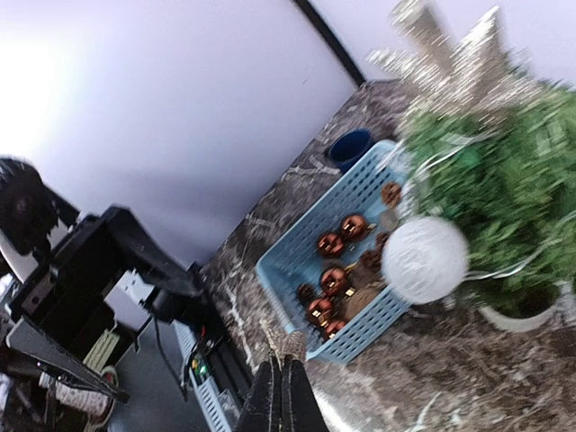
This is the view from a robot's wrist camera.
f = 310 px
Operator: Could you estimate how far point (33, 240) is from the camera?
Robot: Roughly 13.9 centimeters.
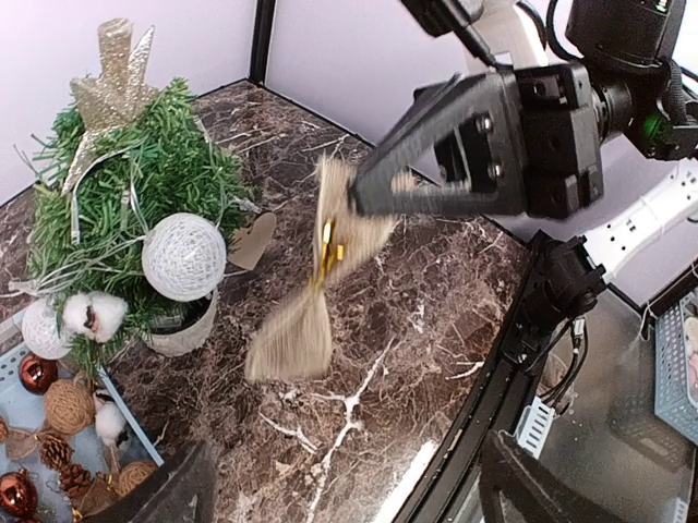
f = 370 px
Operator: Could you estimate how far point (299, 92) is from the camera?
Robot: Roughly 80.6 centimeters.
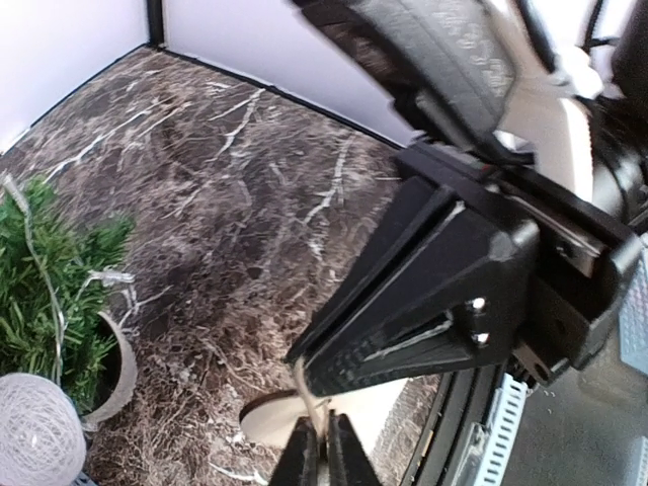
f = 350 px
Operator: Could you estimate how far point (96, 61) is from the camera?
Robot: Roughly 51.1 centimeters.
